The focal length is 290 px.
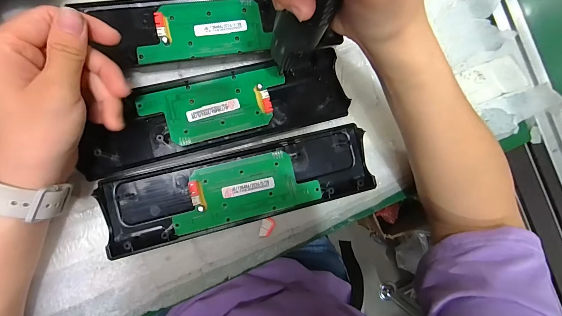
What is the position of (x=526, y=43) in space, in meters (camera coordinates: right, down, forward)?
(0.294, -0.136, 0.341)

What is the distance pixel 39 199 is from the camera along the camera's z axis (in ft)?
0.60

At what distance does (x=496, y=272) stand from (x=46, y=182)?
328 millimetres

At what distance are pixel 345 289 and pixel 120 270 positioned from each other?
0.30 metres

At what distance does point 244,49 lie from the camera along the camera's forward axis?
0.28 m

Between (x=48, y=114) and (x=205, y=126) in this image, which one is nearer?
(x=48, y=114)

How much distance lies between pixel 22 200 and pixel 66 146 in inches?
1.63

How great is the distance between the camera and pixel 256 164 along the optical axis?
26.8 centimetres

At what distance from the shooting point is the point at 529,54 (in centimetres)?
34.0

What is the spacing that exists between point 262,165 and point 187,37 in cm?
13.8

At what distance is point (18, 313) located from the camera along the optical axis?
215 millimetres

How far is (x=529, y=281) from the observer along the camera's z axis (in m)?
0.22

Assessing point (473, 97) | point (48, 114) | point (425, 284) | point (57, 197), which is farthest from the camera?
point (473, 97)

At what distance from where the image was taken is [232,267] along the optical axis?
27.8 cm

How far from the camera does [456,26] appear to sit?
1.065 feet

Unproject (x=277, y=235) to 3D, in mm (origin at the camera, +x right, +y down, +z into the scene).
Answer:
(-3, 78, 285)

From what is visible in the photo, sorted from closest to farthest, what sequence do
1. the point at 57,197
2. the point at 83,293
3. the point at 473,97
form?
1. the point at 57,197
2. the point at 83,293
3. the point at 473,97

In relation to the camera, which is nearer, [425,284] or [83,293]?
[83,293]

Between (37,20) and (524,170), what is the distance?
1.727 ft

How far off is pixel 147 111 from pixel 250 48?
4.45 inches

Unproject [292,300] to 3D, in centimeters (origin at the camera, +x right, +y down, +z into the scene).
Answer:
(1.3, 16.2, 32.5)

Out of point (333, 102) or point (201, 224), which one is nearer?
point (201, 224)

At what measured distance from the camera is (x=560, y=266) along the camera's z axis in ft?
1.25
